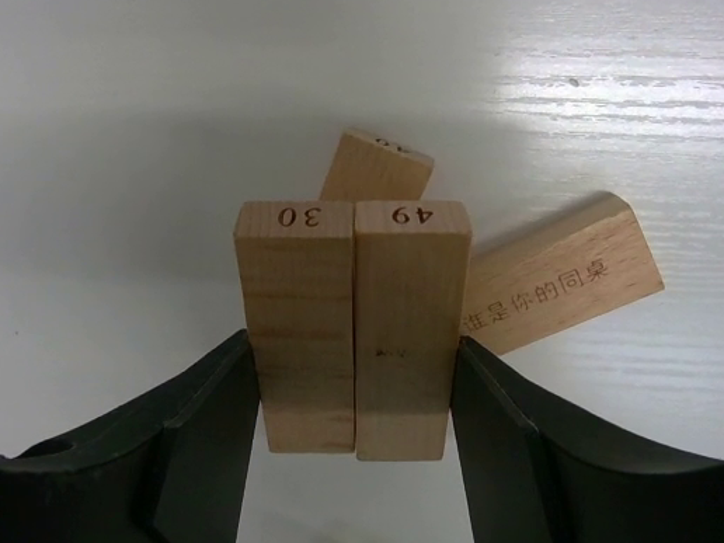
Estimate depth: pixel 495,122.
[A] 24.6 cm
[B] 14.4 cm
[B] 14.4 cm
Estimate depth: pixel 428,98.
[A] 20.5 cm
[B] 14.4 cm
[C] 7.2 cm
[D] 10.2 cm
[B] 14.4 cm
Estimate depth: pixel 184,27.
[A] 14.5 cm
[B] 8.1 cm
[A] 14.5 cm
